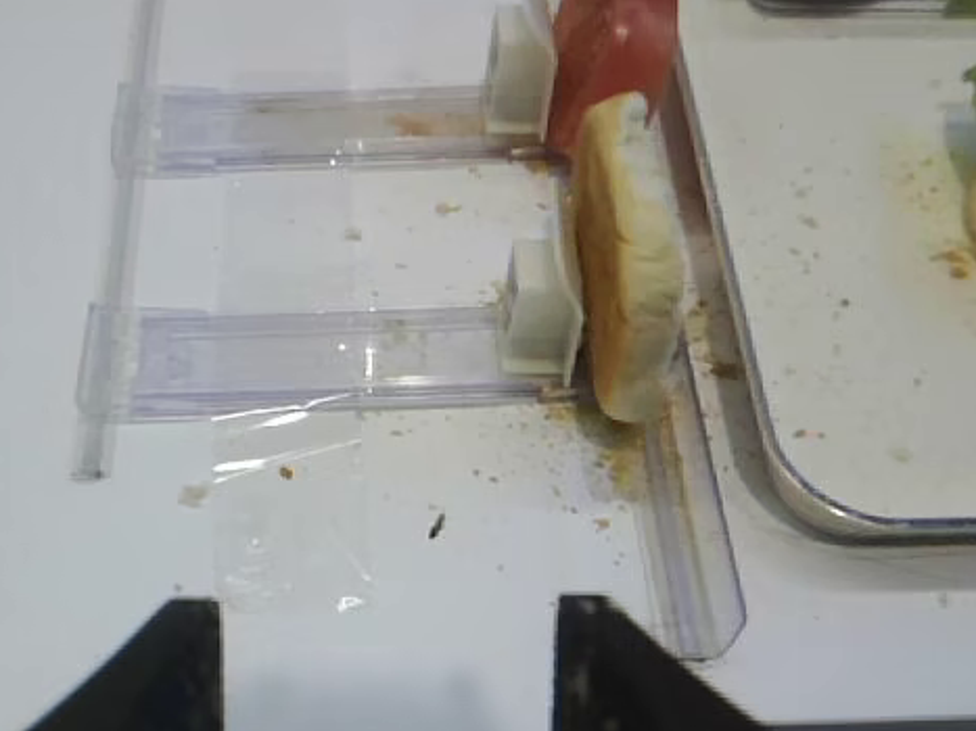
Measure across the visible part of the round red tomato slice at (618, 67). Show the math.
Actual span: about 3.6 cm
Opposite edges: (558, 64), (671, 70)
Apparent span = sqrt((671 - 558)^2 + (70 - 64)^2) = 113 px
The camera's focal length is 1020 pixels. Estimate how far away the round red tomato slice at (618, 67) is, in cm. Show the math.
Depth = focal length * actual span / apparent span = 1020 * 3.6 / 113 = 32.5 cm
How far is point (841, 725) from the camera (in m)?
0.27
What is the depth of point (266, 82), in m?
0.39
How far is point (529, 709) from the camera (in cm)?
27.0
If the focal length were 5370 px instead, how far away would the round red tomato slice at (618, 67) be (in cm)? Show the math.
Depth = focal length * actual span / apparent span = 5370 * 3.6 / 113 = 171.1 cm
